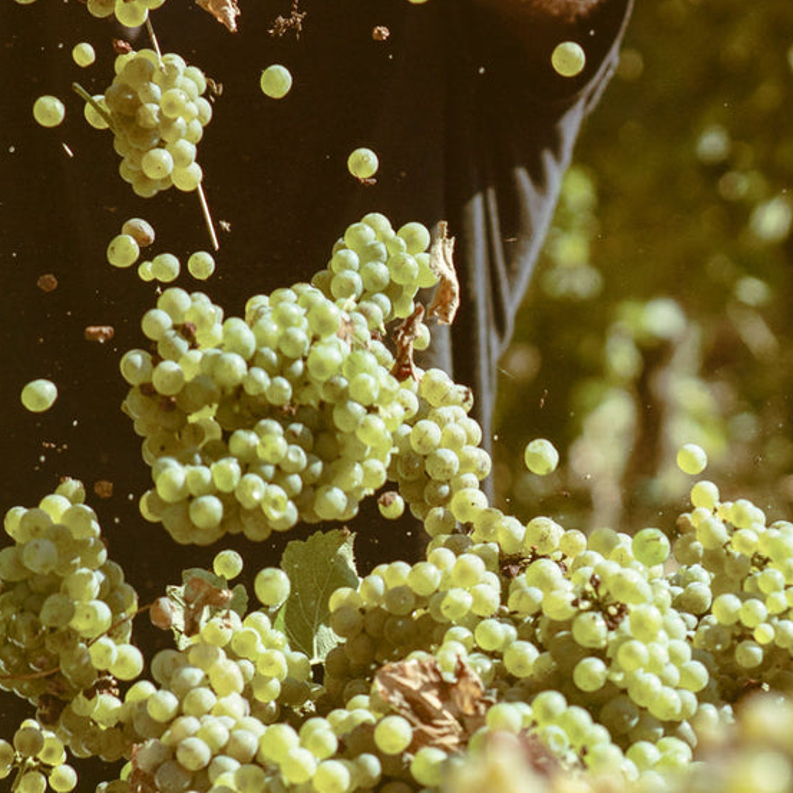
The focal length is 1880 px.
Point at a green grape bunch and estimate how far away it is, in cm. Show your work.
Location: (290, 395)
Edges: (141, 504), (436, 280)
Apparent size = sqrt((436 - 141)^2 + (504 - 280)^2) = 370 px
Actual size: about 14.8 cm
Distance = focal length * actual size / apparent size = 1880 * 14.8 / 370 = 75.2 cm
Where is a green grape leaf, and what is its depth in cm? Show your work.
Location: (316, 590)
Edges: (301, 651), (330, 531)
Apparent size = sqrt((330 - 301)^2 + (651 - 531)^2) = 123 px
Actual size: about 5.6 cm
Distance = focal length * actual size / apparent size = 1880 * 5.6 / 123 = 85.6 cm
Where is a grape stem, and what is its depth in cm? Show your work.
Location: (200, 188)
Edges: (148, 16), (217, 248)
Apparent size = sqrt((217 - 148)^2 + (248 - 16)^2) = 242 px
Actual size: about 10.6 cm
Distance = focal length * actual size / apparent size = 1880 * 10.6 / 242 = 82.3 cm
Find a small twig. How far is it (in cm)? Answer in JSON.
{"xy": [58, 666], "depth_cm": 78.6}
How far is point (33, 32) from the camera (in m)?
1.103
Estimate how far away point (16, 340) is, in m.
1.130
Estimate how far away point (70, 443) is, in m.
1.132
